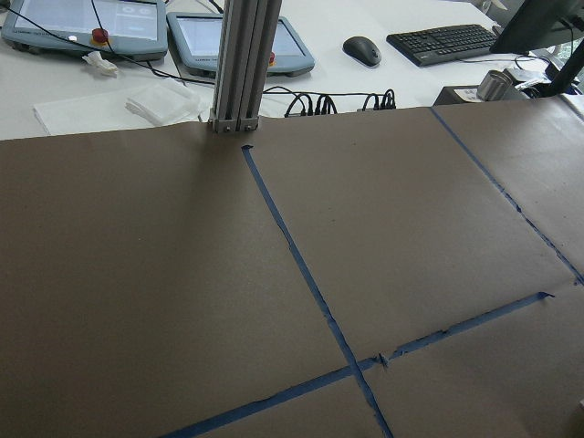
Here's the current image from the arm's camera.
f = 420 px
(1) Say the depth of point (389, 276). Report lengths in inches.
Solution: 20.9 inches or so.
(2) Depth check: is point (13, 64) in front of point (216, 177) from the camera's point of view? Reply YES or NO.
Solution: NO
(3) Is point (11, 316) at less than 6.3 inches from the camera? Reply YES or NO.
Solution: NO
